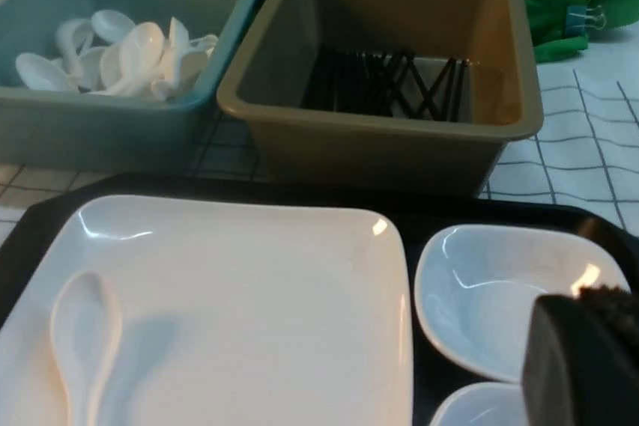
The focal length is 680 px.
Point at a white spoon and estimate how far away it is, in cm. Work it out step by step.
Position in the image: (86, 311)
Edge pixels: (52, 348), (117, 348)
Apparent size = 117 − 52 = 65 px
True size ≈ 3.8 cm
Depth = focal length × true size / apparent size = 680 × 3.8 / 65 = 39.8 cm
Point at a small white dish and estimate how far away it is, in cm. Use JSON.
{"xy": [489, 266], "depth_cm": 45.9}
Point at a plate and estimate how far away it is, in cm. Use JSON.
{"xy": [263, 288], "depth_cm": 45.5}
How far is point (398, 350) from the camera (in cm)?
40.9
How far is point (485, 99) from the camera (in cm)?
63.1
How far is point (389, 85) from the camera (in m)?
0.685
